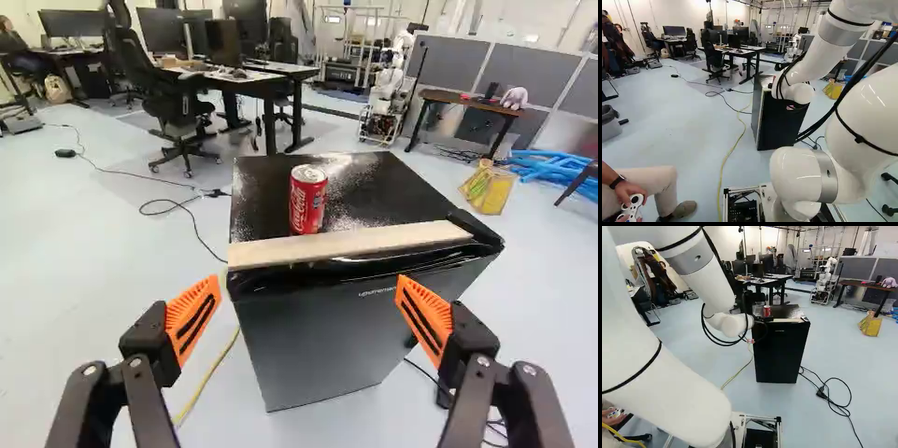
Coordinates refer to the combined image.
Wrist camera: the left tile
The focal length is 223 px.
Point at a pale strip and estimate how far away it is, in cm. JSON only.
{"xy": [351, 243], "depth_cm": 38.0}
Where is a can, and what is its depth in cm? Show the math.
Pixel: (308, 200)
Endpoints: (306, 234), (309, 165)
Size in pixels = √((309 - 306)² + (234 - 165)²) = 69 px
Real size ≈ 11.8 cm
Distance = focal length · real size / size in pixels = 223 · 11.8 / 69 = 38.1 cm
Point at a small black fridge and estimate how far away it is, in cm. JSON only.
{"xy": [317, 346], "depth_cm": 48.7}
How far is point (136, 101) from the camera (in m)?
3.862
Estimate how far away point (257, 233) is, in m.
0.394
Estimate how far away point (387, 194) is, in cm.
51.0
